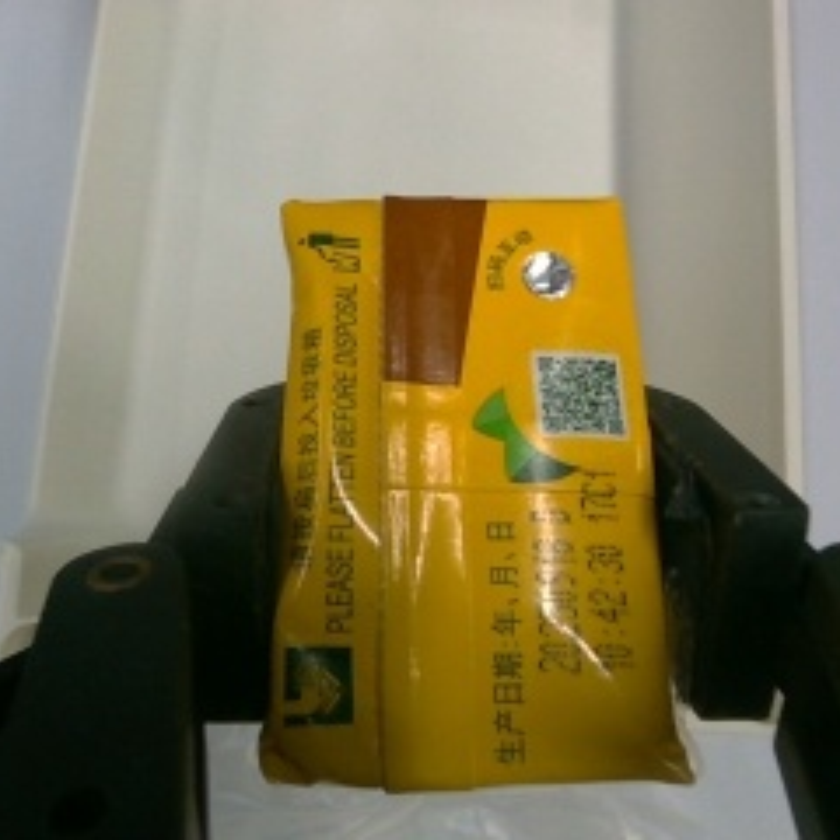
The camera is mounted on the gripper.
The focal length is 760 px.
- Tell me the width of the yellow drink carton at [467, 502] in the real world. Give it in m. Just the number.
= 0.039
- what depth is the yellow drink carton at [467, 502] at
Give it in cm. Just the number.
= 8.0
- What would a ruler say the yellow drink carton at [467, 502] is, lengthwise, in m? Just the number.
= 0.063
